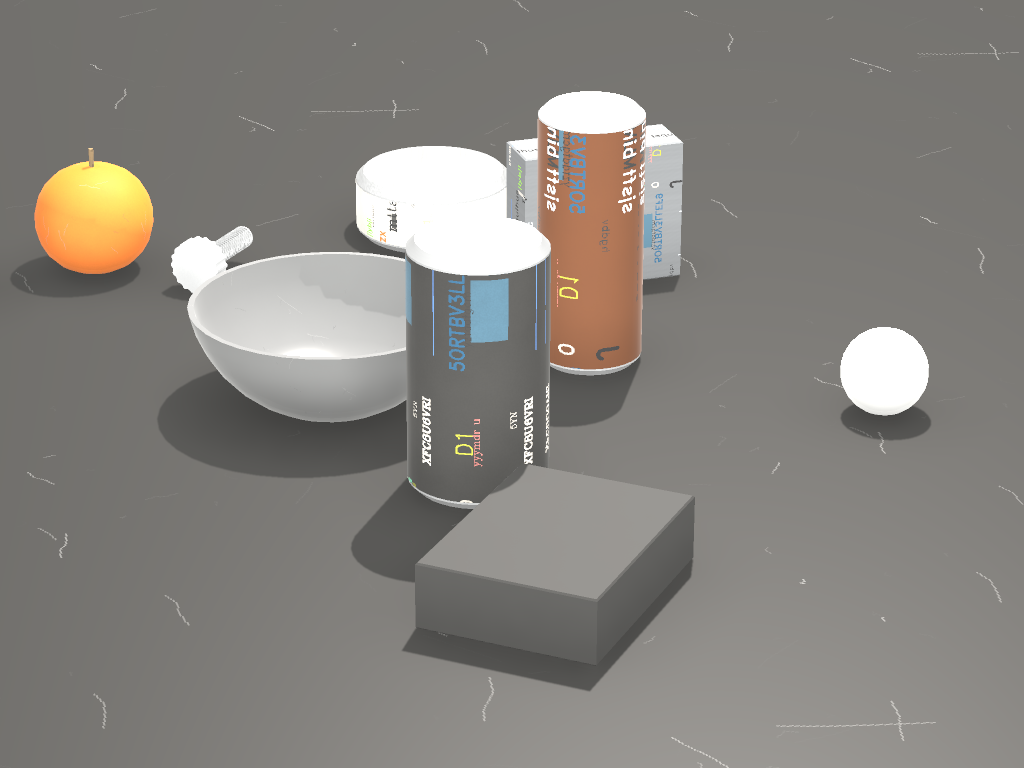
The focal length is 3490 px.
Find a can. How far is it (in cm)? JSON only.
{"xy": [476, 355], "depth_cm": 156.8}
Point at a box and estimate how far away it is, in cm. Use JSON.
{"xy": [555, 563], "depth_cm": 148.2}
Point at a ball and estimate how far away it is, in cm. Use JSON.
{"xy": [884, 371], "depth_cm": 167.5}
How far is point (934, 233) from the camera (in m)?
1.926
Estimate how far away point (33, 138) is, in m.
2.064
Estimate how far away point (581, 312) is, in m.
1.727
